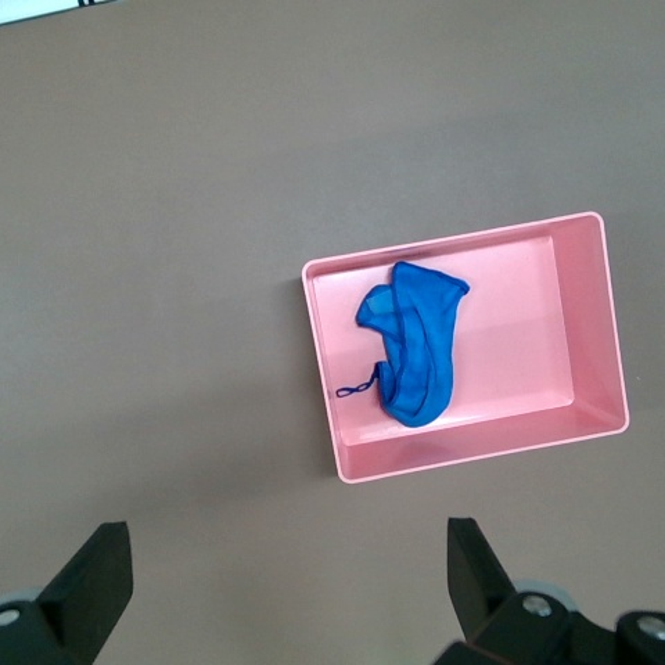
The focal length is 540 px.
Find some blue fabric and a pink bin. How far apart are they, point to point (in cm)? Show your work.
Blue fabric: pixel (412, 311), depth ≈ 62.6 cm
Pink bin: pixel (538, 373), depth ≈ 66.7 cm
Difference across the image ≈ 18.1 cm
Depth difference = 66.7 − 62.6 = 4.1 cm
Total distance = √(difference across the image² + depth difference²) = √(18.1² + 4.1²) = 18.6 cm
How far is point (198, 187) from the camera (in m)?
0.641
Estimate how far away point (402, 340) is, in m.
0.633
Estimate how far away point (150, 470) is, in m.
0.668
